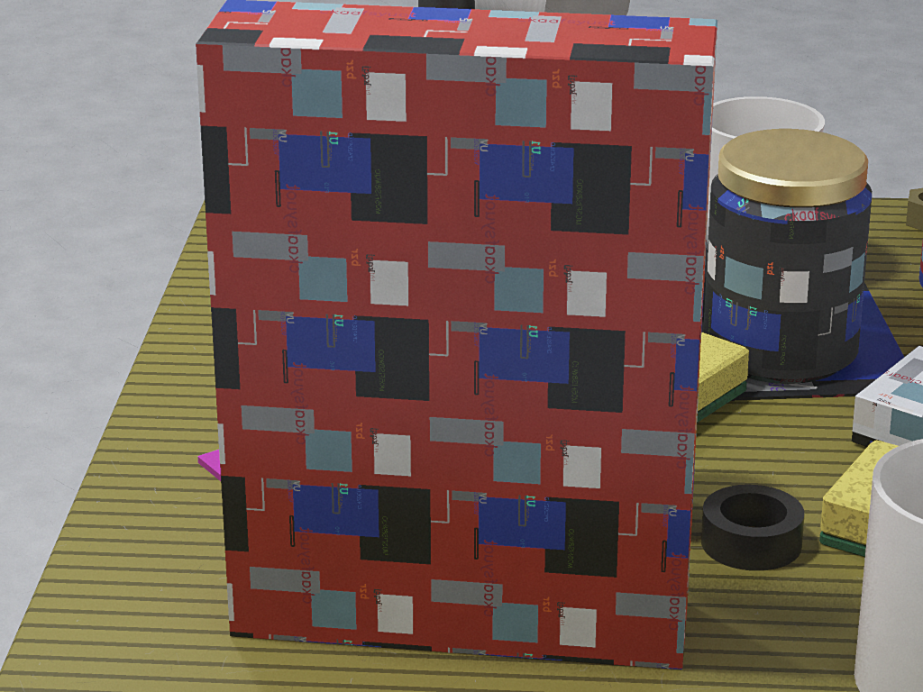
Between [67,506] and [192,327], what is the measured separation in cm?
116.7

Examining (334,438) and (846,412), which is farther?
(846,412)

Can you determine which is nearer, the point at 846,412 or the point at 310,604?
the point at 310,604

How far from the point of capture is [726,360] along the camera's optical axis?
120.7cm

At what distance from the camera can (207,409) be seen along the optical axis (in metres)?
1.218

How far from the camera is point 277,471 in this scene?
3.222 feet

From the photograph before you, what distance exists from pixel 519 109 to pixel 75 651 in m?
0.327

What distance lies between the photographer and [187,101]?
351.3 cm

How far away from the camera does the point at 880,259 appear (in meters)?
1.388

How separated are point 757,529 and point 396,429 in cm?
20.5

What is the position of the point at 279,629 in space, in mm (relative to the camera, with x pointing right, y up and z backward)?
(-82, -128, -1020)

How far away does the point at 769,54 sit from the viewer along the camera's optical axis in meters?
3.699

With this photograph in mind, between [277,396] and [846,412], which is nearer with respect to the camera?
[277,396]

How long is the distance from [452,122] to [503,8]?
1.370 ft

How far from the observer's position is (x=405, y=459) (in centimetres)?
97.1

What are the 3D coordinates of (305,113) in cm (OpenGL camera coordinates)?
(-6.2, 9.3, -90.5)

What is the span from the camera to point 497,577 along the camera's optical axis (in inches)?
39.05
